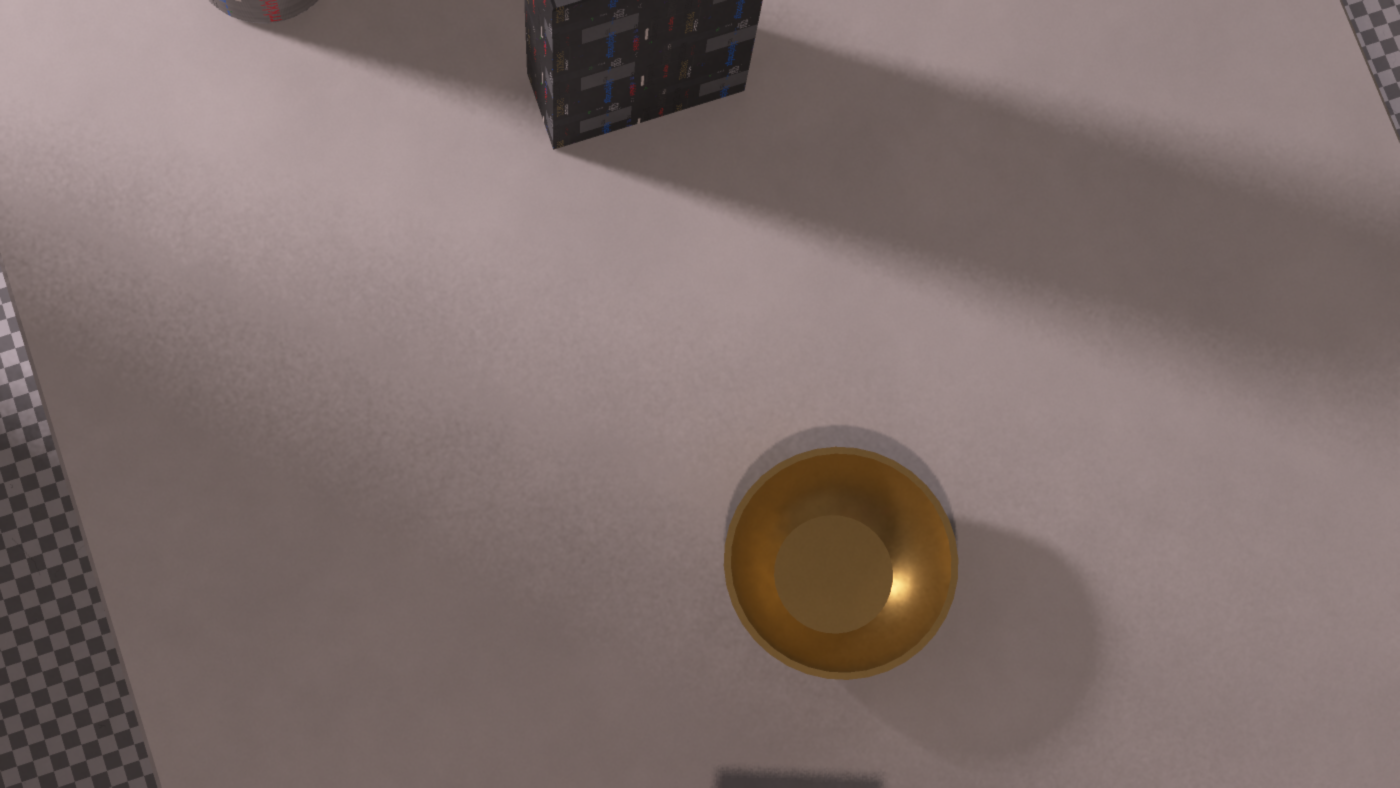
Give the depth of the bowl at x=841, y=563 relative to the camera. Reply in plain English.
The bowl at x=841, y=563 sits about 113.1cm away.
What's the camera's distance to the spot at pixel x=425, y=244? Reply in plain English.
About 115.8cm from the camera.
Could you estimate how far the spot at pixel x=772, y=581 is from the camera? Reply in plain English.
About 112.7cm.
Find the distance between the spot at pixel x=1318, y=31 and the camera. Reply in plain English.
120.2cm.
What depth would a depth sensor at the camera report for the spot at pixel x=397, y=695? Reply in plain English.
111.2cm.
